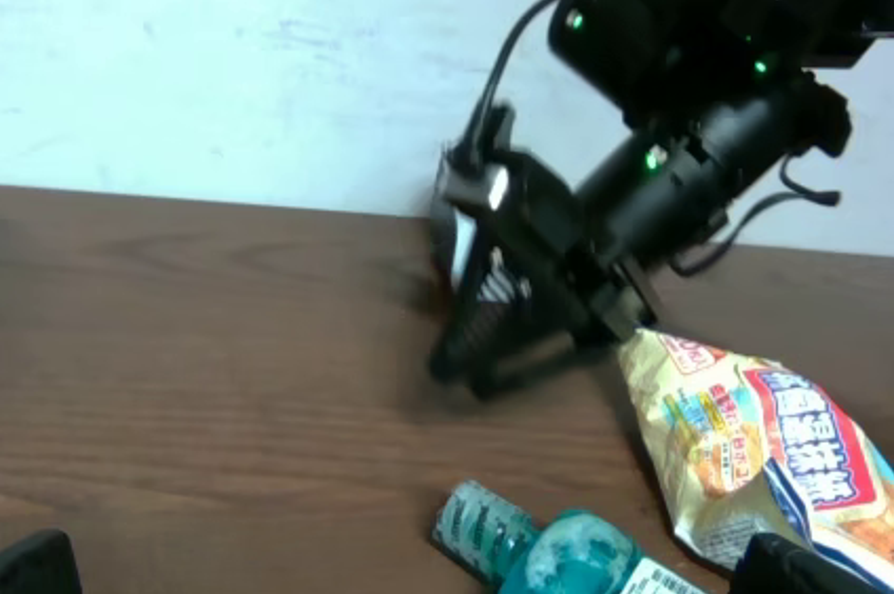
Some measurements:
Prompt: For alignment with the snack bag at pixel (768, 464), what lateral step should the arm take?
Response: right: 0.175 meters

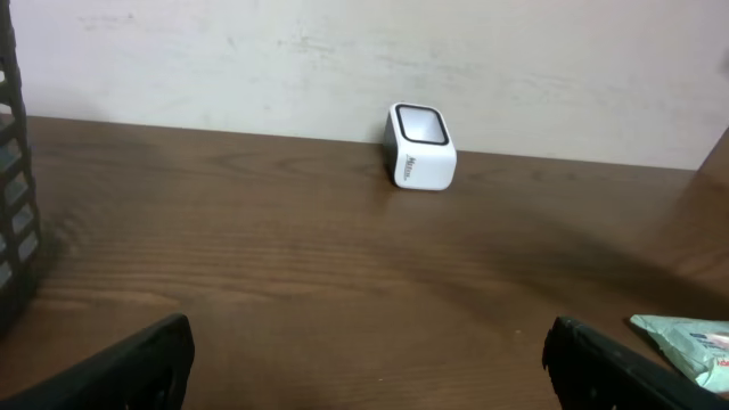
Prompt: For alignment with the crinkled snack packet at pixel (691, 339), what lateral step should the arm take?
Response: right: 0.292 meters

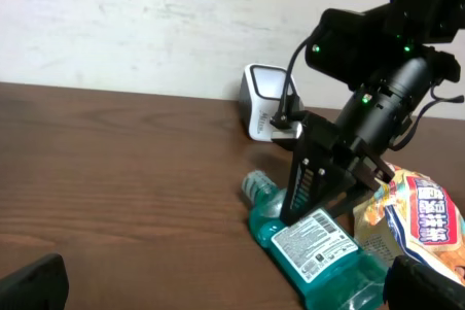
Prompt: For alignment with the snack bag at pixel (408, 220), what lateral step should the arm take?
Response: right: 0.183 meters

